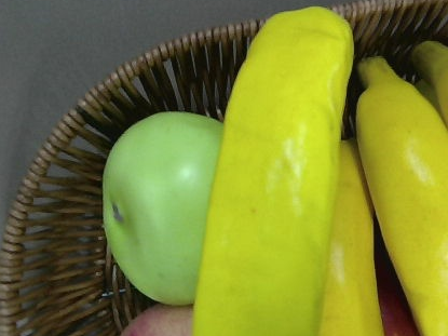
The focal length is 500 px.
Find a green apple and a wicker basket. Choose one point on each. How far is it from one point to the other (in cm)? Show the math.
Green apple: pixel (159, 171), depth ~ 18.8 cm
Wicker basket: pixel (66, 298), depth ~ 22.8 cm
Offset in the image plane ~ 7.7 cm
Depth offset = 22.8 - 18.8 = 4.0 cm
Total distance = sqrt(offset in the image plane**2 + depth offset**2) = sqrt(7.7**2 + 4.0**2) = 8.7 cm
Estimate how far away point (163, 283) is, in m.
0.194
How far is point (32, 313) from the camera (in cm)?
21.4
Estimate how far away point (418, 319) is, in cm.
16.4
